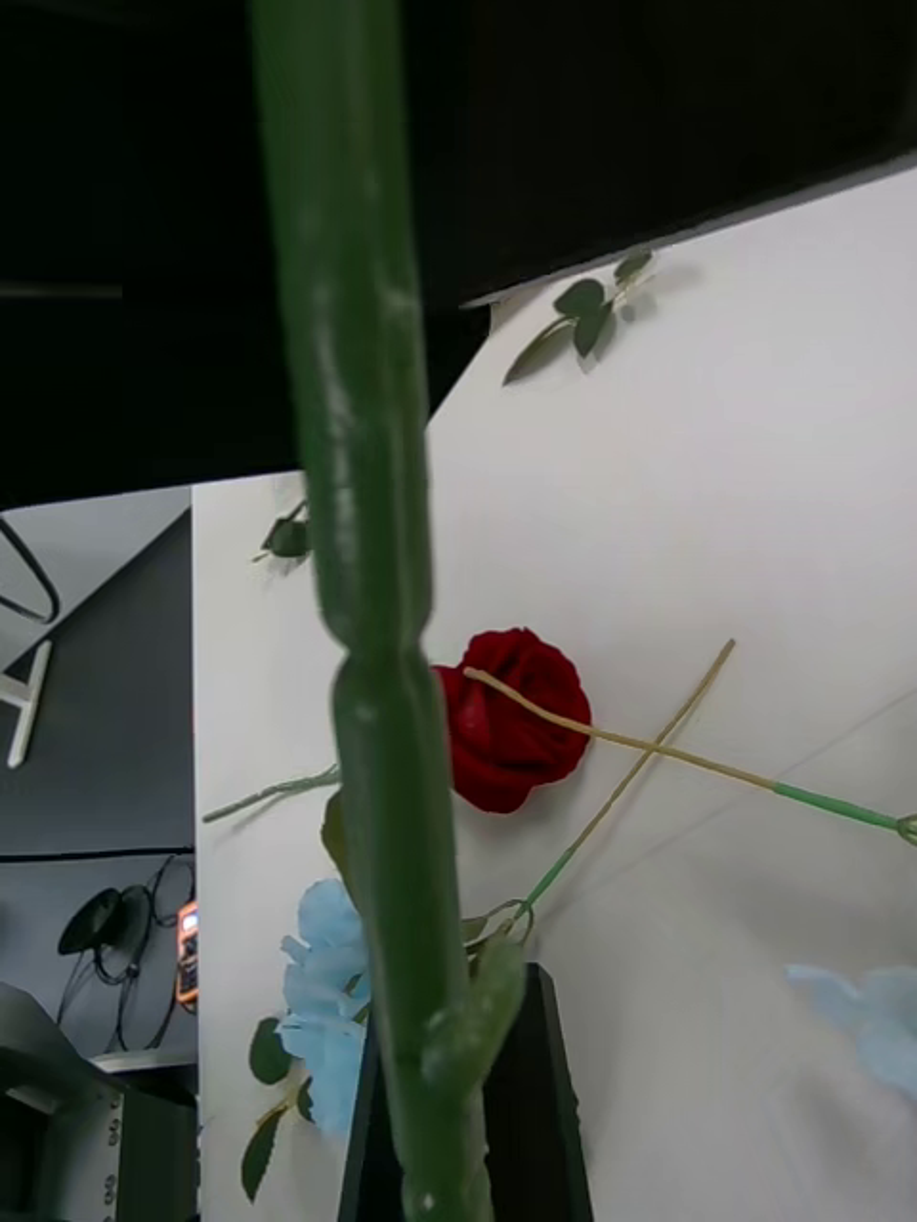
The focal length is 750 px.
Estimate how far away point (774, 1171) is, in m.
0.26
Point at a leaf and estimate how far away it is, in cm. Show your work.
Location: (266, 1054)
Edges: (256, 1027), (278, 1081)
Apparent size = √((278 − 256)² + (1081 − 1027)²) = 58 px
True size ≈ 3.5 cm
Distance from the camera = focal length × true size ÷ apparent size = 750 × 3.5 ÷ 58 = 45.3 cm
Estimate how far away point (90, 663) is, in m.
2.82
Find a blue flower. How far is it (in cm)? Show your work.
Location: (329, 978)
Edges: (318, 1125), (329, 880)
Apparent size = √((329 − 318)² + (1125 − 880)²) = 245 px
True size ≈ 11.2 cm
Distance from the camera = focal length × true size ÷ apparent size = 750 × 11.2 ÷ 245 = 34.3 cm
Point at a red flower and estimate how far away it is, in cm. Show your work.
Location: (497, 753)
Edges: (503, 633), (529, 792)
Apparent size = √((529 − 503)² + (792 − 633)²) = 161 px
True size ≈ 8.3 cm
Distance from the camera = focal length × true size ÷ apparent size = 750 × 8.3 ÷ 161 = 38.7 cm
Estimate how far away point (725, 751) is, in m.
0.35
